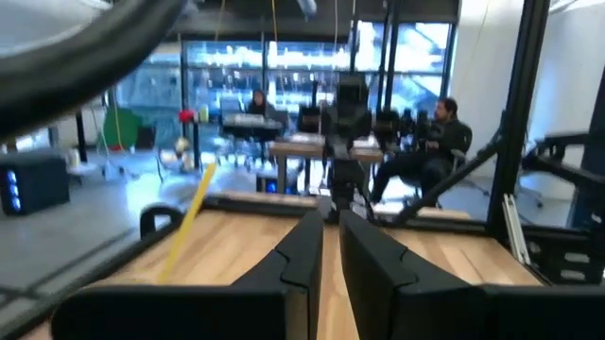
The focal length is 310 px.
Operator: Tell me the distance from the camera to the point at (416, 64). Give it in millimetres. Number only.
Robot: 3977
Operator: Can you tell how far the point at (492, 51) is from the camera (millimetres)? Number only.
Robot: 3751
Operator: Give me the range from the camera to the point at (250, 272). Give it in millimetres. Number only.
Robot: 63
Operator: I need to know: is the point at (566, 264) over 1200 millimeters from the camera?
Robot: No.
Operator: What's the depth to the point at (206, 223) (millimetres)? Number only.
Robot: 739
